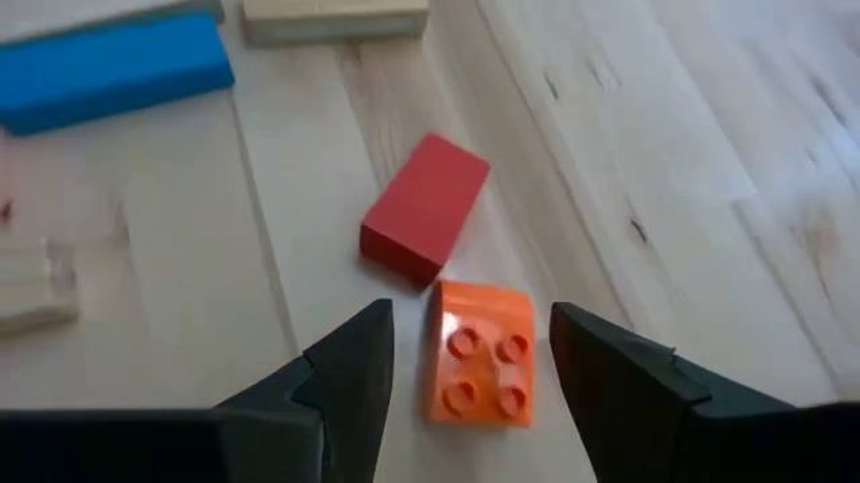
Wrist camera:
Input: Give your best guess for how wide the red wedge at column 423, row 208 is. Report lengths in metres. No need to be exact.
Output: 0.03
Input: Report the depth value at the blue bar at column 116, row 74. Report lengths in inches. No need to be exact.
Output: 6
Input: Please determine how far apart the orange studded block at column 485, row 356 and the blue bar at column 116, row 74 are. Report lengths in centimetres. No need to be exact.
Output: 16
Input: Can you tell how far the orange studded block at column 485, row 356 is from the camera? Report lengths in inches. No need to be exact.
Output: 5
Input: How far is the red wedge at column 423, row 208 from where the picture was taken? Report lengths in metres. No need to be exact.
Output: 0.15
